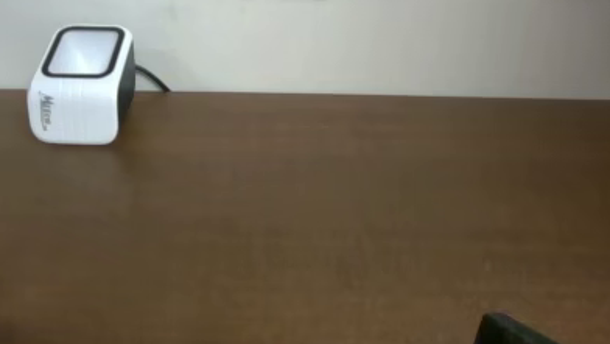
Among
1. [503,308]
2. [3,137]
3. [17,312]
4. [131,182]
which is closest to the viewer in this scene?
[17,312]

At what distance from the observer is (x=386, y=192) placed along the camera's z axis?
459 mm

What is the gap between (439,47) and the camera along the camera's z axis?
62.5 centimetres

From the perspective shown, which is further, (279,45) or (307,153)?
(279,45)

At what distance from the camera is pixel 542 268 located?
39.1 cm

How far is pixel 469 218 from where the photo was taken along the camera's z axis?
1.429ft

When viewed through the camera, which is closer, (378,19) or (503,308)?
(503,308)

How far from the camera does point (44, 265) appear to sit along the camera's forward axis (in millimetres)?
337

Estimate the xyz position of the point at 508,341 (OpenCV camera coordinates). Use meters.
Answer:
(0.033, 0.028, 0.091)

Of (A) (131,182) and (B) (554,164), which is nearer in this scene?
(A) (131,182)

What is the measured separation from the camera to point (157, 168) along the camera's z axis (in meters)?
0.459

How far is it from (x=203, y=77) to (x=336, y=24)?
17.2cm

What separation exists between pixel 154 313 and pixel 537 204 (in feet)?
1.092

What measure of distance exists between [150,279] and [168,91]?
334mm

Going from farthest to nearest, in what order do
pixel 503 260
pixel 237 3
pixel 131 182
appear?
pixel 237 3, pixel 131 182, pixel 503 260

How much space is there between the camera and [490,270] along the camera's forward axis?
0.383 metres

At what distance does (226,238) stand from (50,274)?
0.128m

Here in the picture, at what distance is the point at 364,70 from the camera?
0.631 m

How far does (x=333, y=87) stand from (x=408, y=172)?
0.190 metres

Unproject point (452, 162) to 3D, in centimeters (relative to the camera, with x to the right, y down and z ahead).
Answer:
(13.9, -1.0, 51.3)

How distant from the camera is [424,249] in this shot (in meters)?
0.396

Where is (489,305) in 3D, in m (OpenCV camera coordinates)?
(0.118, 0.087, 0.352)

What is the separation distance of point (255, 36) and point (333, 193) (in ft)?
0.799
